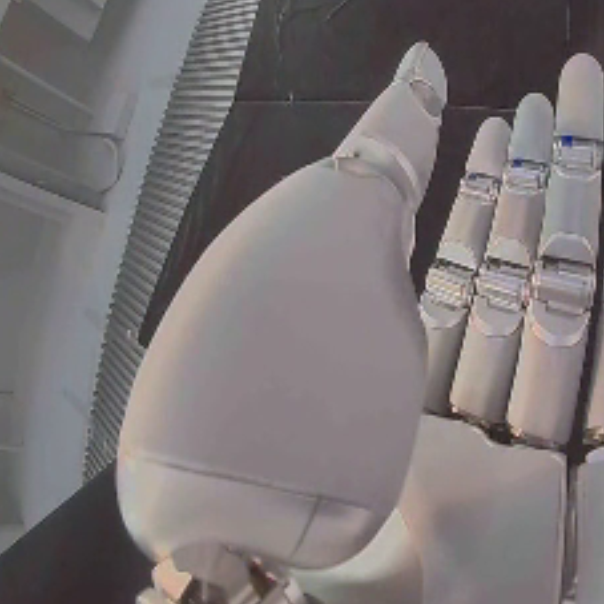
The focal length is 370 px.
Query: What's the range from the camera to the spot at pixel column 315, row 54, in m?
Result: 0.97
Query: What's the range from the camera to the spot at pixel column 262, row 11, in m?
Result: 1.16
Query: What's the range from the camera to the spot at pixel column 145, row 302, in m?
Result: 1.48
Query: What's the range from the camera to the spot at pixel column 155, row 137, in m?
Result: 1.64
